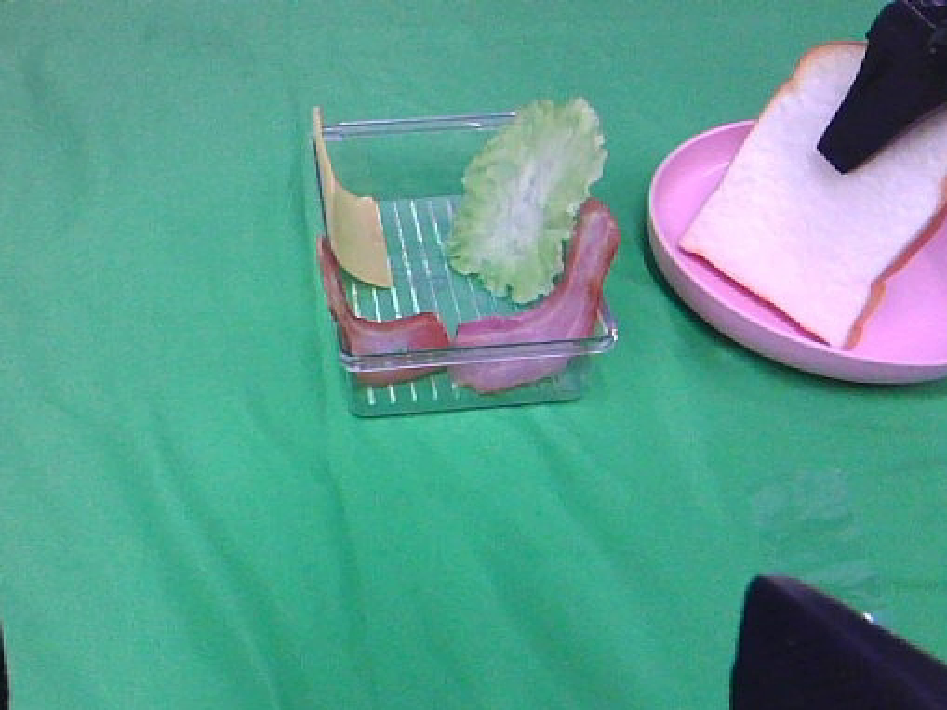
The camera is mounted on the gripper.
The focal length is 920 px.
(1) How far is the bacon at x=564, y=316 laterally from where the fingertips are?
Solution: 10.6 centimeters right
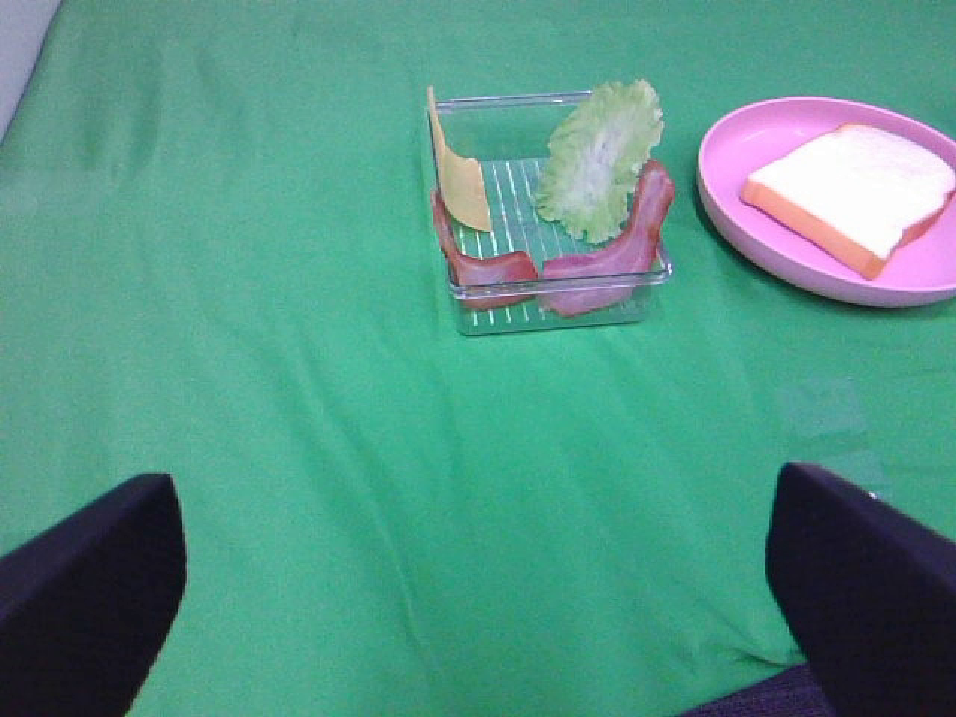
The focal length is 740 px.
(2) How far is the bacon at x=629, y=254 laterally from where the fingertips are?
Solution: 10.6 centimeters right
